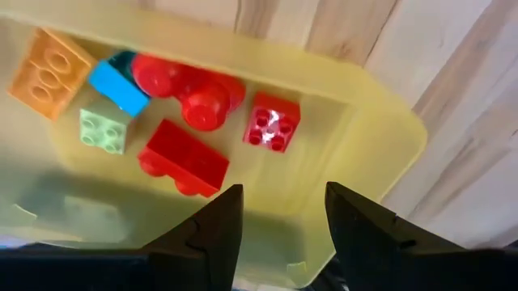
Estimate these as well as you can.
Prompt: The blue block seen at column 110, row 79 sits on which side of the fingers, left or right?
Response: Left

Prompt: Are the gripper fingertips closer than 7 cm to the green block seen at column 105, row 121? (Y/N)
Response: N

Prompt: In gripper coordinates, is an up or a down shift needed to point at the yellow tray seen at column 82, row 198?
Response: Down

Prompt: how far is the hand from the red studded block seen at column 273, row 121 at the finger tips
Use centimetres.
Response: 7.0 cm

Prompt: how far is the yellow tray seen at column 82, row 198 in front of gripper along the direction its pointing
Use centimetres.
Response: 11.8 cm

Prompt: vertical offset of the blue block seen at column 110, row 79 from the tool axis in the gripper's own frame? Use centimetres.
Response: Up 4.2 cm

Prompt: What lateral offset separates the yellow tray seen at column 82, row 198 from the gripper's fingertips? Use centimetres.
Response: Left 18.0 cm

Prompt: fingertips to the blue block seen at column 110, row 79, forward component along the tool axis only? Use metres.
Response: 0.055 m

